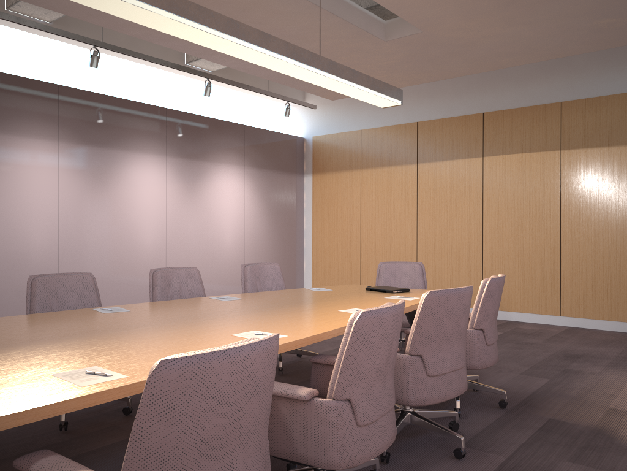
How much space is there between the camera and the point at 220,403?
143 cm

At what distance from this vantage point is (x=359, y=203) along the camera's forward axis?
372 inches

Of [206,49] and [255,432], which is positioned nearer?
[255,432]

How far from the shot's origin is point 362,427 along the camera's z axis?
220 cm

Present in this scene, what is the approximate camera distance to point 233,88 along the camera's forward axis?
9170mm

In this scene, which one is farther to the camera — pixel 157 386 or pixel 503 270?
pixel 503 270

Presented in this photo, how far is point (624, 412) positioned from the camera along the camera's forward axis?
150 inches

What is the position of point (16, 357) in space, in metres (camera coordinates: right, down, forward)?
(-1.19, 0.49, 2.18)

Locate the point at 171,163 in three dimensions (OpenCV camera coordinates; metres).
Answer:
(-2.06, -1.04, 7.87)

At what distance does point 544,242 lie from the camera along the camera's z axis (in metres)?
7.52

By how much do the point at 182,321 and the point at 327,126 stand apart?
7.30m

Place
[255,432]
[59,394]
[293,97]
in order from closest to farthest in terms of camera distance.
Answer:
1. [255,432]
2. [59,394]
3. [293,97]

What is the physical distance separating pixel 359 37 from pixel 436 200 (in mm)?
3960

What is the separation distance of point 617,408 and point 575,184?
409 cm

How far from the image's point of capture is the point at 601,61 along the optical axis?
7078 millimetres

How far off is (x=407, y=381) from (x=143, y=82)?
6.51 m

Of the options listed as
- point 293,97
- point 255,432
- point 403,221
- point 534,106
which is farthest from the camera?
point 293,97

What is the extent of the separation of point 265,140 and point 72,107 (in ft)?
11.3

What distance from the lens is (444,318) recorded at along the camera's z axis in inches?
116

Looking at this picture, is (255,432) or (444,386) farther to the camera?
(444,386)

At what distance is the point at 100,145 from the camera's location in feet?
23.0

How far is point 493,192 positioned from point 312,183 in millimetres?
3422

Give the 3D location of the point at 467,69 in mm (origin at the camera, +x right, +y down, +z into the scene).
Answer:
(1735, -1867, 6119)
